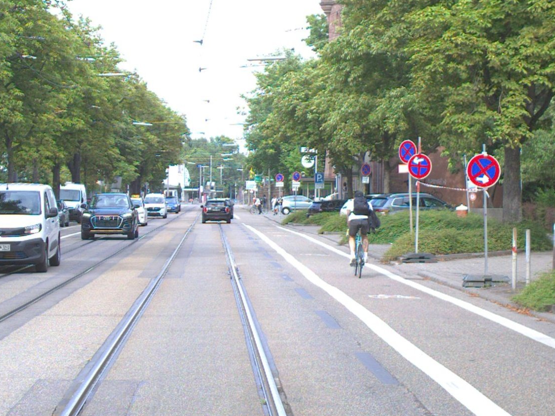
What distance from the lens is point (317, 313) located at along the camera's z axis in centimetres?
2226

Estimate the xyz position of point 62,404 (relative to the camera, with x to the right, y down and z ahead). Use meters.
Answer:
(-1.57, 1.42, 12.33)

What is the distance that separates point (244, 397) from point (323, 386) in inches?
45.7

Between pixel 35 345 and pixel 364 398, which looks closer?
pixel 364 398

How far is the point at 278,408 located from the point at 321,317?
9311mm

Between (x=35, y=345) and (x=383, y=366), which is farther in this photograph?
(x=35, y=345)

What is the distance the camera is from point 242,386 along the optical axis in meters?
13.5

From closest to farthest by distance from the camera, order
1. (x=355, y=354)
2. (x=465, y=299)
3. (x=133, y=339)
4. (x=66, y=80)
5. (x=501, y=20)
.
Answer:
1. (x=355, y=354)
2. (x=133, y=339)
3. (x=465, y=299)
4. (x=501, y=20)
5. (x=66, y=80)

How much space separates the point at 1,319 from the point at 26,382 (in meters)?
7.12

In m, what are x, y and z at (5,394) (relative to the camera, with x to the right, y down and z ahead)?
(-2.06, 1.40, 12.80)

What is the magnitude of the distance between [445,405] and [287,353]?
4.10 meters

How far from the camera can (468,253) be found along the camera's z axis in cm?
4253

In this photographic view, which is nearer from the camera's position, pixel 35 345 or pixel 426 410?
pixel 426 410

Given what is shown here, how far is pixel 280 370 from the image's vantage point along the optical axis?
14996 millimetres

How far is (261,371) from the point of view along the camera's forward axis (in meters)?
14.8

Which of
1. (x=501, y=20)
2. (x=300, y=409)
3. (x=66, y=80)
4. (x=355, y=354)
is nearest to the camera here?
(x=300, y=409)

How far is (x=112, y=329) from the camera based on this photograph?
19.2m

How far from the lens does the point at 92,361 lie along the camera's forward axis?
1552 centimetres

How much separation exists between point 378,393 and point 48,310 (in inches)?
391

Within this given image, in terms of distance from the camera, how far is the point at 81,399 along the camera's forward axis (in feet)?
42.2

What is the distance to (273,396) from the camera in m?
13.0

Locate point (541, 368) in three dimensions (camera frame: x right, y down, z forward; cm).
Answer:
(242, 147, 1576)

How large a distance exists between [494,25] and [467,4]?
2812mm
